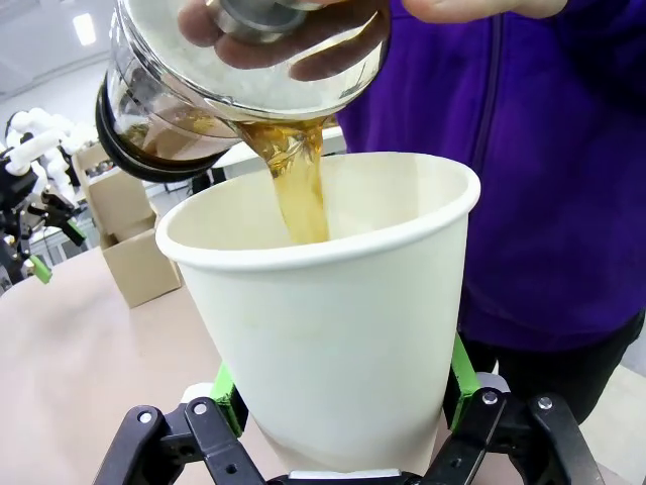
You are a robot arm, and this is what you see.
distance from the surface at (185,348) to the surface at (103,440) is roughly 13.2 cm
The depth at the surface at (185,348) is 35.2 cm.
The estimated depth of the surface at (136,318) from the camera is 42.4 cm.
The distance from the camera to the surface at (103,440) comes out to 24.4 cm.
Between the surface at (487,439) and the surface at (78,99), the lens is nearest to the surface at (487,439).
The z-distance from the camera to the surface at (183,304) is 43.7 cm.
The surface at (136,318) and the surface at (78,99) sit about 597.3 cm from each other.
